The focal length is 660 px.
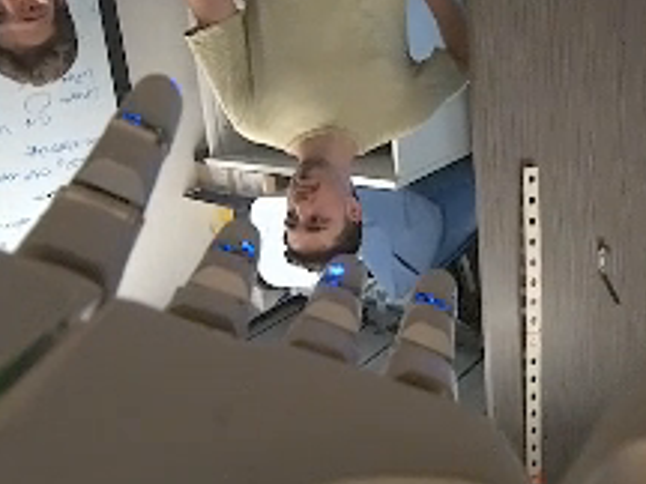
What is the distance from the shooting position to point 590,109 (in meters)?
1.39

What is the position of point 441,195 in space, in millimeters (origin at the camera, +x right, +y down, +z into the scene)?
(375, -135, 2013)

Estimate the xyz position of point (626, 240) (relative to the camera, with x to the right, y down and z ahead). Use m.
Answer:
(0.746, -0.002, 1.522)

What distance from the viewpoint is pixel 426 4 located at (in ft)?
5.24

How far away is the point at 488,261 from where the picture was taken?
4.955 feet

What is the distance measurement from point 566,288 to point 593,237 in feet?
0.44

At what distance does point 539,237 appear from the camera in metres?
1.50

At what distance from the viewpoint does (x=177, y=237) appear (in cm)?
266.7

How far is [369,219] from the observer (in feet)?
6.70

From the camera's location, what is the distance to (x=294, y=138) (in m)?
1.52

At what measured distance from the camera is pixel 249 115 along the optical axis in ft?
4.93

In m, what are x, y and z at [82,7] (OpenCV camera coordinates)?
(-0.677, -0.639, 2.032)

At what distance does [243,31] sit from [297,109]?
0.19m

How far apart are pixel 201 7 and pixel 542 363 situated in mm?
1107

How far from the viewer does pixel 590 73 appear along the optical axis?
135.7 centimetres
